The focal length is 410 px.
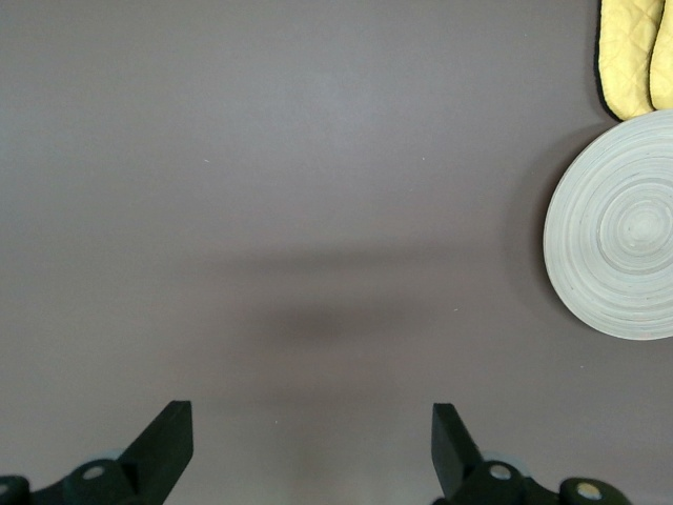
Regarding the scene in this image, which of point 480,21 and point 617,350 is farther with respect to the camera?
point 617,350

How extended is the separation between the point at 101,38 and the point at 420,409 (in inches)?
25.70

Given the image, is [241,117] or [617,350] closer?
[241,117]

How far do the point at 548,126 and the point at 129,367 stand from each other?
664mm

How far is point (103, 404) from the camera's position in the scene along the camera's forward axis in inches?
23.61

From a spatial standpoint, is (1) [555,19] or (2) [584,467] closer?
(1) [555,19]

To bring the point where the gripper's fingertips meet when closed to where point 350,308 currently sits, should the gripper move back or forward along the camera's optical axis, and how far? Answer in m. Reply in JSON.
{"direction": "forward", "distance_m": 0.404}

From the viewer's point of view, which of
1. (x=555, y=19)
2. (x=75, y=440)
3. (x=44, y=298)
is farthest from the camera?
(x=75, y=440)

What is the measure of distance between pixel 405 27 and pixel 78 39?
1.316ft

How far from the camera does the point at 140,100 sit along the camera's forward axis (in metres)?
0.510

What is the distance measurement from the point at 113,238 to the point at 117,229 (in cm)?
1.3

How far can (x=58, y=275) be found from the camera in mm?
558

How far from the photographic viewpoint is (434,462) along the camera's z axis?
14.4 centimetres

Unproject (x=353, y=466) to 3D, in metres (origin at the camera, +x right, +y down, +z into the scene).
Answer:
(0.022, 0.322, 0.624)

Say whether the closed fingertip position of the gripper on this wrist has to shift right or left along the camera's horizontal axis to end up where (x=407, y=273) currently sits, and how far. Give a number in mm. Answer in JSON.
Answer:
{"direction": "right", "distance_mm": 103}

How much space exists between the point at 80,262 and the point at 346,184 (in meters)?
0.379

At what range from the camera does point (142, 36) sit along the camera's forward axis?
0.495m

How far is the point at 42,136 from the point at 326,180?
1.212ft

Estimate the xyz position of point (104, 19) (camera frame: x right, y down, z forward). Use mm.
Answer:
(-286, -289, 491)

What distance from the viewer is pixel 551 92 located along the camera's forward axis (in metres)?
0.511

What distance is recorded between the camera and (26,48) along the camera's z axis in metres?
0.498

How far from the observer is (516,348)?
584 millimetres

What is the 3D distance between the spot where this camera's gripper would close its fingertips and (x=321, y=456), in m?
0.516

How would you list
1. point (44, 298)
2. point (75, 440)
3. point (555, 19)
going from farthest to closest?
point (75, 440), point (44, 298), point (555, 19)

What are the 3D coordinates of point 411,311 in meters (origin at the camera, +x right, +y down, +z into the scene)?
(0.100, 0.077, 0.570)

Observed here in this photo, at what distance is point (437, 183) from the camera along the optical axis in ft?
1.750

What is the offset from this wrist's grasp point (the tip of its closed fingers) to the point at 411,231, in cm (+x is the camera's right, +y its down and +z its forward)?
(10.7, -9.6, 38.2)
